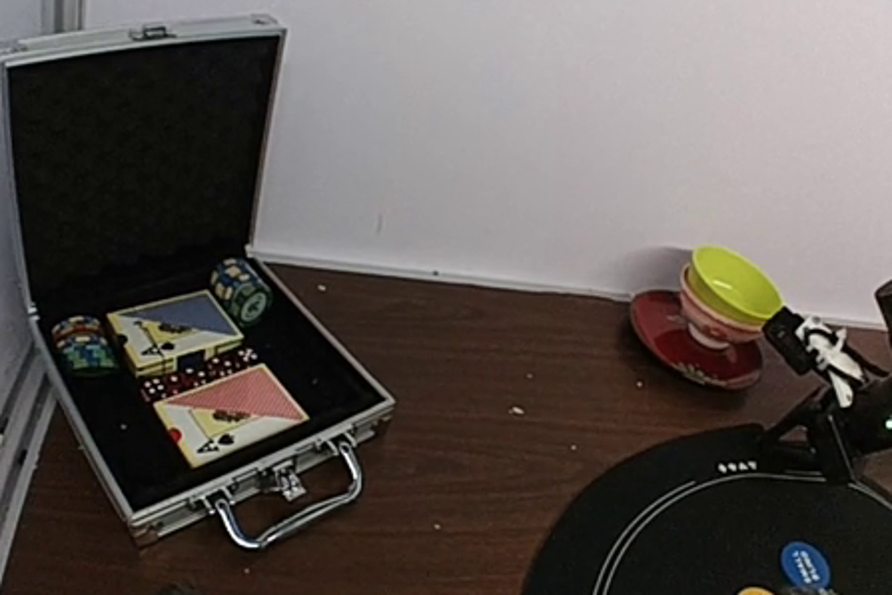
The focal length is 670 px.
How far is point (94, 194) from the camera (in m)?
0.421
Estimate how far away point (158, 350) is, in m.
0.451
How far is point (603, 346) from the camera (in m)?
0.651
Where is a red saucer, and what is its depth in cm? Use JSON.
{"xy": [733, 368], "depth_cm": 65.9}
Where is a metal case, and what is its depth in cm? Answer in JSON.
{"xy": [144, 262], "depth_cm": 48.9}
